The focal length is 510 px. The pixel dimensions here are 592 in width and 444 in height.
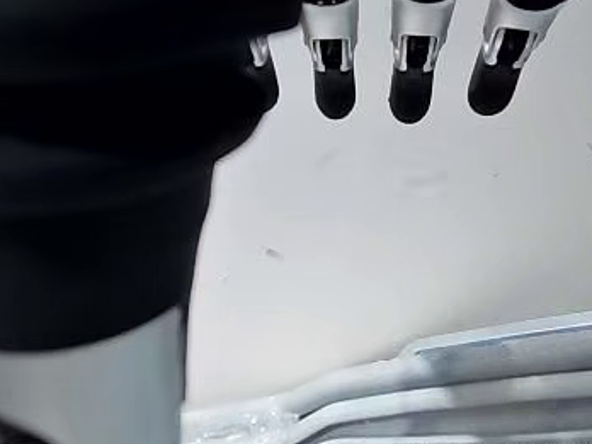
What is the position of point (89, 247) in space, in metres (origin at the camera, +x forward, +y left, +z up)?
(0.064, 0.025, -0.003)

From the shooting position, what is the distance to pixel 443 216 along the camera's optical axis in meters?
0.47

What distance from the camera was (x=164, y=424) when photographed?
0.302 ft

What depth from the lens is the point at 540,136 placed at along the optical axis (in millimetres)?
393

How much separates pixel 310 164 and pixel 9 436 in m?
0.43

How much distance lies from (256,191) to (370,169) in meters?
0.13

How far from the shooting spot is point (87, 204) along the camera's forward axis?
0.06m

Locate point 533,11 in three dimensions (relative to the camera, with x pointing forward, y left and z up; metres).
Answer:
(0.112, -0.055, 0.049)

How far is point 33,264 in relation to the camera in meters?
0.06

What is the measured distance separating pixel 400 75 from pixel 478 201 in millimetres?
308

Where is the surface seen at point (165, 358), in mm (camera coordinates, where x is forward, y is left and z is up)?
(85, 21, -22)

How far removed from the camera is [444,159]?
1.449 ft

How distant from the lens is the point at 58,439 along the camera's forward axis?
0.08 meters

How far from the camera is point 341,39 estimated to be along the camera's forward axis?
0.455 ft

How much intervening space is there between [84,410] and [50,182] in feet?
0.12

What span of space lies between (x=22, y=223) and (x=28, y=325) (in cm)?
1.7

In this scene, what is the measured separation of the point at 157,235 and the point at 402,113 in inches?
5.02

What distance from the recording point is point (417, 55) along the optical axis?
0.15m
